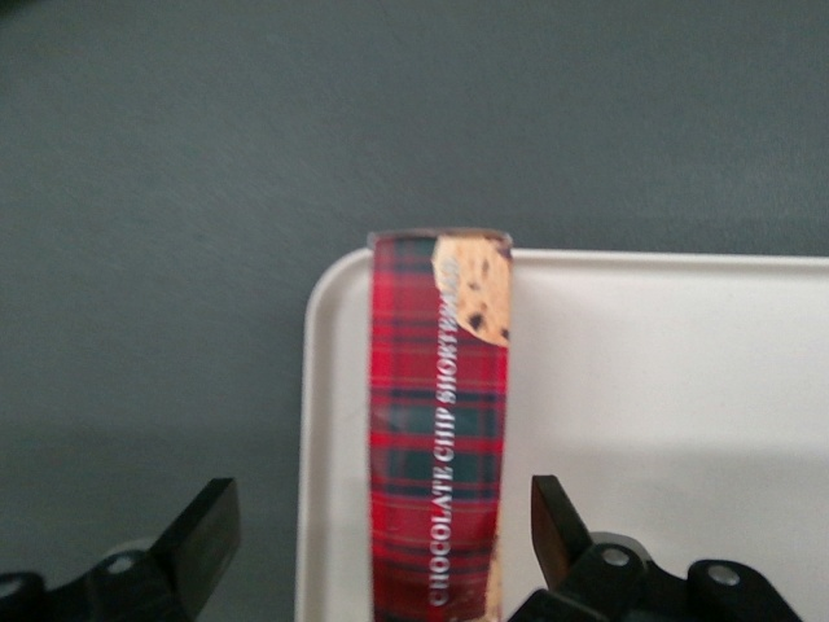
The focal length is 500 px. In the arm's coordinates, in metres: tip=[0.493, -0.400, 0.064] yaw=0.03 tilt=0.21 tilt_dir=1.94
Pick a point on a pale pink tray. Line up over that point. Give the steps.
Pale pink tray: at (674, 429)
Spot straight below the gripper: (380, 478)
Offset right in the picture: about 0.118 m
Offset up in the picture: about 0.005 m
Picture right, in the arm's axes = (cos(yaw), sin(yaw)) = (cos(0.03), sin(0.03)) = (1.000, 0.030)
Picture up, in the arm's axes = (-sin(yaw), cos(yaw)) = (-0.030, 1.000)
Move = offset right * picture right + offset up * picture up = 0.118 * (1.000, 0.030) + 0.005 * (-0.030, 1.000) = (0.118, 0.009) m
New position = tip + move = (0.493, -0.400) + (0.118, 0.009) = (0.611, -0.391) m
Distance to move = sqrt(0.118^2 + 0.009^2) = 0.118 m
Lined up to begin with (within 0.02 m)? 0.118 >= 0.02, so no
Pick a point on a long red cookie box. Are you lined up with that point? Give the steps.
Long red cookie box: at (439, 429)
Spot straight below the gripper: (380, 478)
Offset right in the picture: about 0.020 m
Offset up in the picture: about 0.023 m
Picture right, in the arm's axes = (cos(yaw), sin(yaw)) = (cos(0.03), sin(0.03)) = (1.000, 0.030)
Picture up, in the arm's axes = (-sin(yaw), cos(yaw)) = (-0.030, 1.000)
Move = offset right * picture right + offset up * picture up = 0.020 * (1.000, 0.030) + 0.023 * (-0.030, 1.000) = (0.019, 0.024) m
New position = tip + move = (0.493, -0.400) + (0.019, 0.024) = (0.512, -0.376) m
Distance to move = sqrt(0.019^2 + 0.024^2) = 0.031 m
Lined up (within 0.02 m)? 0.031 >= 0.02, so no
